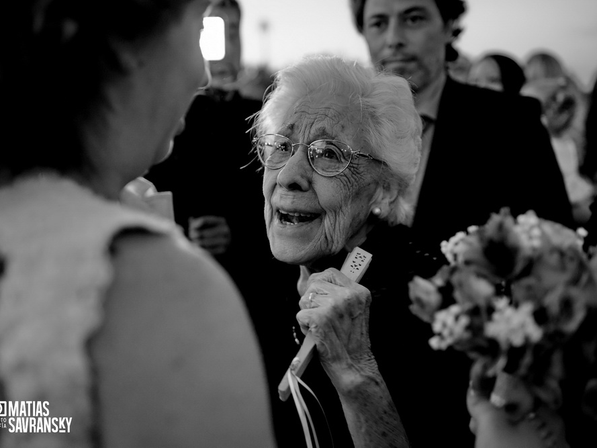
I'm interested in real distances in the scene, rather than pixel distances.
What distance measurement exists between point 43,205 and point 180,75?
272 millimetres

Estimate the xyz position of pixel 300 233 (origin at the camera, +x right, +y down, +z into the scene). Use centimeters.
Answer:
(1, 3, 211)

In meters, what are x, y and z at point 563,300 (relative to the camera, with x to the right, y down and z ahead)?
(0.47, 0.13, 1.02)

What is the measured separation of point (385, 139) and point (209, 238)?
4.96 ft

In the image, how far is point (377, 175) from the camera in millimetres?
2169

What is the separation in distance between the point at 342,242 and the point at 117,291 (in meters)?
1.42

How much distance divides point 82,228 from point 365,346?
4.02ft

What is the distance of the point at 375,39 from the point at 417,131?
121 centimetres

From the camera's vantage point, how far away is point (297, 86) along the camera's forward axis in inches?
87.4

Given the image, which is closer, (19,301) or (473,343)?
(19,301)

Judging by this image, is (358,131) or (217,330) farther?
(358,131)

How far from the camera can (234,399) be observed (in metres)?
0.76

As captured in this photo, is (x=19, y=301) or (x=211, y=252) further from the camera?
(x=211, y=252)

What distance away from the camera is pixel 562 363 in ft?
3.44

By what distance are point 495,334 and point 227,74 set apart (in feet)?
11.0

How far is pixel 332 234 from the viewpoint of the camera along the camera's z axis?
6.88 ft

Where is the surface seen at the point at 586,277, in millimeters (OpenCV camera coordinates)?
(516, 96, 1039)

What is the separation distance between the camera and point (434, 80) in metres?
3.21

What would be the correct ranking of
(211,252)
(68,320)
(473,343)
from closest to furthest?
(68,320), (473,343), (211,252)

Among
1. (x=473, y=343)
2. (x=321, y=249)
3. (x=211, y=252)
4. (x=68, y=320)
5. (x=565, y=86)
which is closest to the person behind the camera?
(x=68, y=320)

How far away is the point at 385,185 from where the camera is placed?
86.3 inches

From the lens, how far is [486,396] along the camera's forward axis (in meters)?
1.14

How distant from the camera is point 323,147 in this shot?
212 centimetres
